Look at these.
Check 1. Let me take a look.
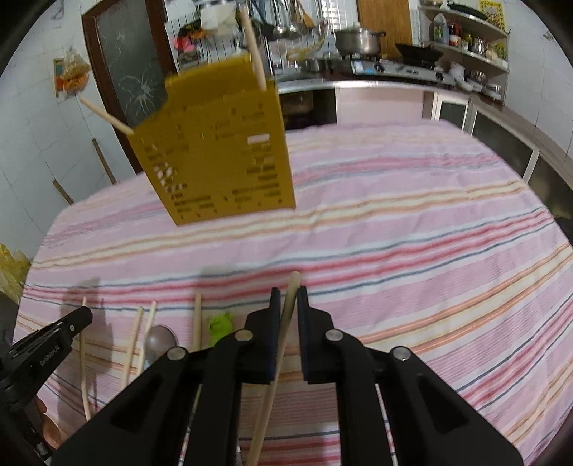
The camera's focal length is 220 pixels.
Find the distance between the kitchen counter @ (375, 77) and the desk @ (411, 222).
0.976 metres

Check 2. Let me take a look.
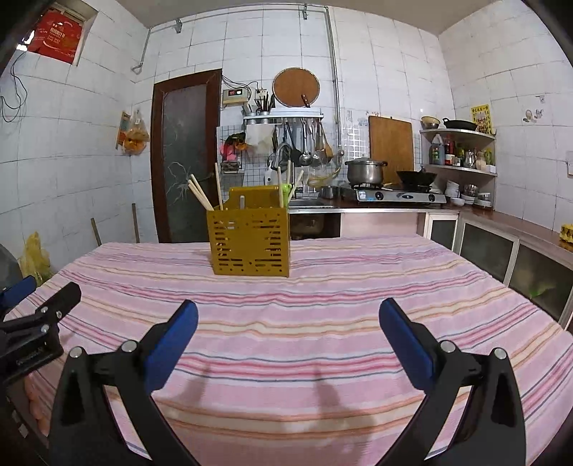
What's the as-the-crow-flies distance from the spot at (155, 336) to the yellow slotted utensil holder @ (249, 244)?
0.333 metres

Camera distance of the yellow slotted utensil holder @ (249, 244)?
0.403 metres

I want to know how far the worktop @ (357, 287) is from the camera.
0.349 metres

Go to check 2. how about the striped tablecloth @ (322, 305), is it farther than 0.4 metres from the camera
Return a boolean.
false

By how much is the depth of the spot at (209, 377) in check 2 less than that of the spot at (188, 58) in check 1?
0.668 metres

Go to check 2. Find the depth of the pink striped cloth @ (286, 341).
0.241 metres

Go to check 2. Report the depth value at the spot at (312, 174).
1.621 metres

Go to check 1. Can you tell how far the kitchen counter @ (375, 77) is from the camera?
0.778 metres

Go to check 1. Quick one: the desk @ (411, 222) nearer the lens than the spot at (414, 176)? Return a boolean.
true

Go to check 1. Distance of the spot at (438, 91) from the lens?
0.774 metres

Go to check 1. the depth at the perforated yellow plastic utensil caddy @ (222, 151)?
0.186 metres

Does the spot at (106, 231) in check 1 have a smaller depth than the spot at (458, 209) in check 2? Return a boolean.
true

